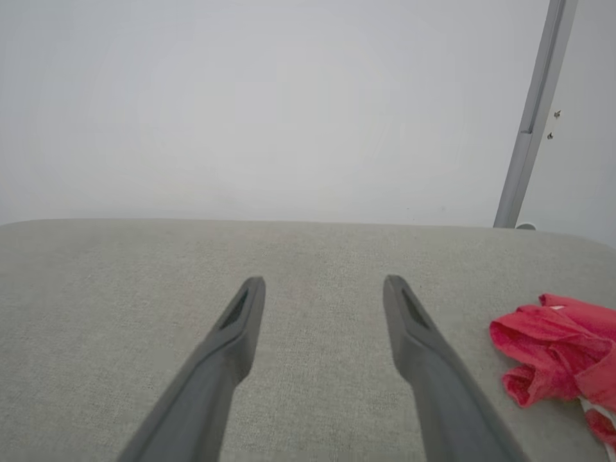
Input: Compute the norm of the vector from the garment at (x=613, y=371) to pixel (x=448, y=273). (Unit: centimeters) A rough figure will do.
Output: 19 cm.
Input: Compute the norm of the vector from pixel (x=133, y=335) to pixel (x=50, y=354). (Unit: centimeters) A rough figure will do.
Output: 7 cm.
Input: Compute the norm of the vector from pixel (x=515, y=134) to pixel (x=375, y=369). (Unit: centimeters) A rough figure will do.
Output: 50 cm.
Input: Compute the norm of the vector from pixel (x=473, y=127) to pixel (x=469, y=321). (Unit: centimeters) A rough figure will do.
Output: 39 cm.
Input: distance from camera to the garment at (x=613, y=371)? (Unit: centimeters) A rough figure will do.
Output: 17 cm.
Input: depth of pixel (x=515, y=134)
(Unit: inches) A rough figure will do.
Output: 21 in.
